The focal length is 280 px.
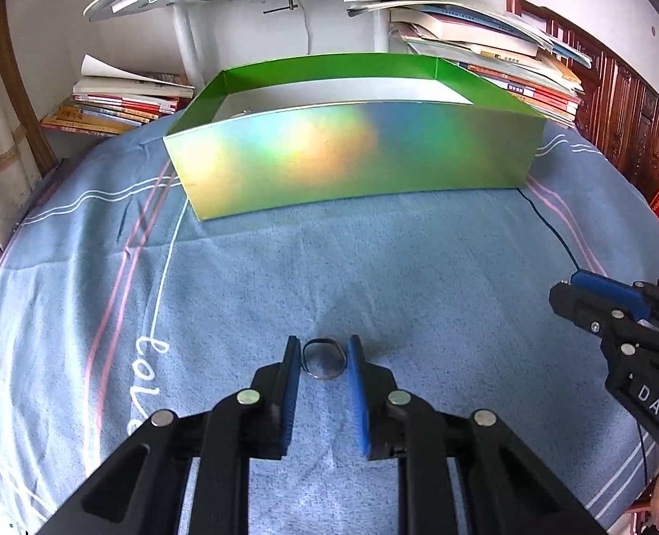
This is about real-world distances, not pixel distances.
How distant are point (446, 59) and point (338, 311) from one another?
1.147 ft

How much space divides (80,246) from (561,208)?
43.0cm

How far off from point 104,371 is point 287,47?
1.912ft

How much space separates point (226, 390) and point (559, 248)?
0.238 meters

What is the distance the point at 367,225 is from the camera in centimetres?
18.1

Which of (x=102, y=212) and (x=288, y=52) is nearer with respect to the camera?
(x=102, y=212)

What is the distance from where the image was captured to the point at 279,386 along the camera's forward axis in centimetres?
8.3

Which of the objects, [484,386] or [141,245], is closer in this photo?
[484,386]

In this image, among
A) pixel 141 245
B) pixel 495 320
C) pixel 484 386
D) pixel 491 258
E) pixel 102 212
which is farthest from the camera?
pixel 102 212

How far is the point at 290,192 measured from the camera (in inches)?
7.32

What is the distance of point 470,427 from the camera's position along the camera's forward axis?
62mm

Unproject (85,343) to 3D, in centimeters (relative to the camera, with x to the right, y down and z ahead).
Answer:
(-16.0, 5.0, 13.0)

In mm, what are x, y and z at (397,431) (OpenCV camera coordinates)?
(19, 45, 67)

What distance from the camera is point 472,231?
0.175 meters

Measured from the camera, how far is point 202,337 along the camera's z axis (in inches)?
5.38

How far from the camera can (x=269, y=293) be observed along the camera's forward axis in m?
0.153

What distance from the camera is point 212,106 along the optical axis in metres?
0.227

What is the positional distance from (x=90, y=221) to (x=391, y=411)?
304mm

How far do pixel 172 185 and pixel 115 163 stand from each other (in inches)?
6.85

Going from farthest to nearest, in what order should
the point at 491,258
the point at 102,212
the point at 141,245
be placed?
1. the point at 102,212
2. the point at 141,245
3. the point at 491,258

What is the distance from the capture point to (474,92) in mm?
230

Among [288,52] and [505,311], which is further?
[288,52]

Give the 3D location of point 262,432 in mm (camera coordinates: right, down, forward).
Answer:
(-18, 45, 66)
